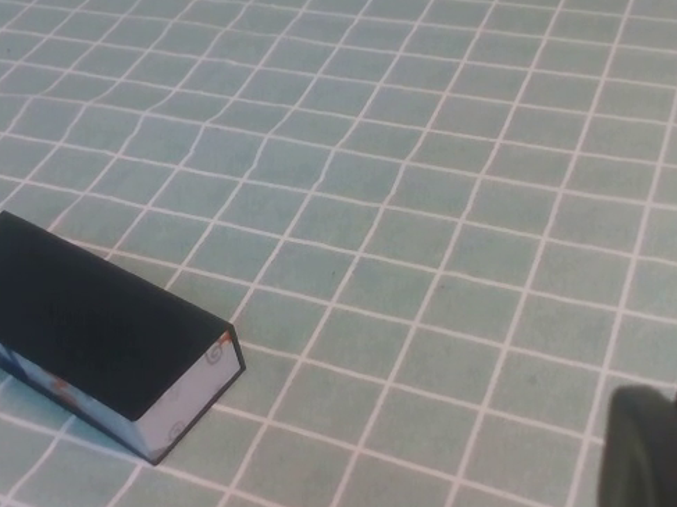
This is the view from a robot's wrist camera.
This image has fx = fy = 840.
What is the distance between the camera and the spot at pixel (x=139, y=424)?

Maybe 0.385 metres.

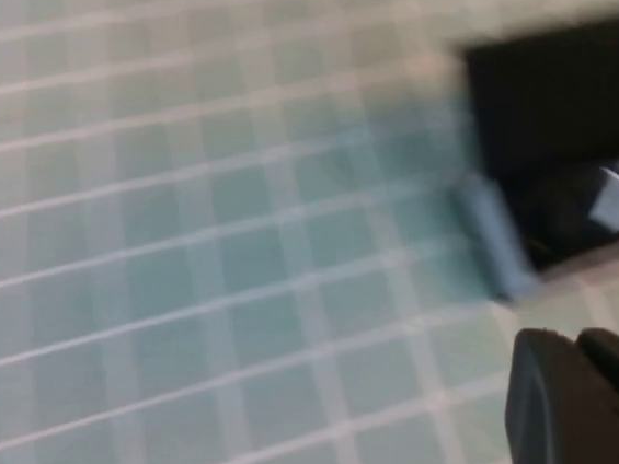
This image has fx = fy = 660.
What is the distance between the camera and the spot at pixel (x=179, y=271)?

Maybe 0.352 metres.

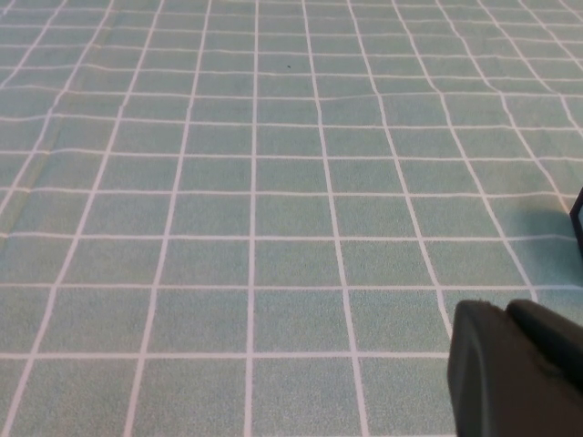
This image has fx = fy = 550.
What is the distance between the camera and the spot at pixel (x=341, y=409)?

Maybe 0.236 metres.

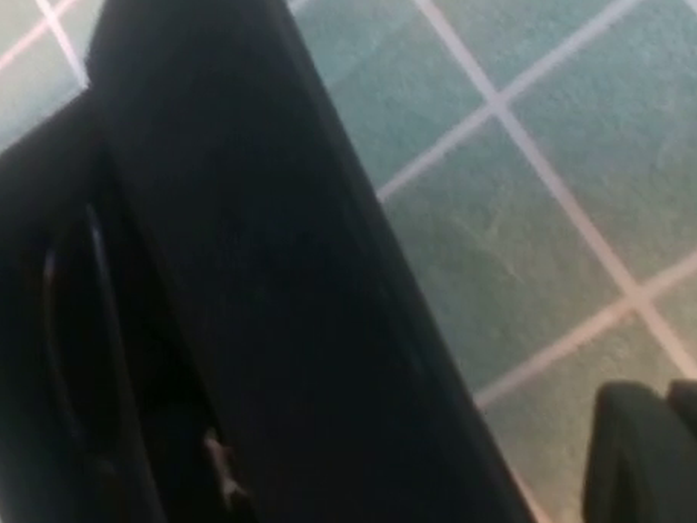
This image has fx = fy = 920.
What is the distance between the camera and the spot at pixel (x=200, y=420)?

Maybe 0.197 metres.

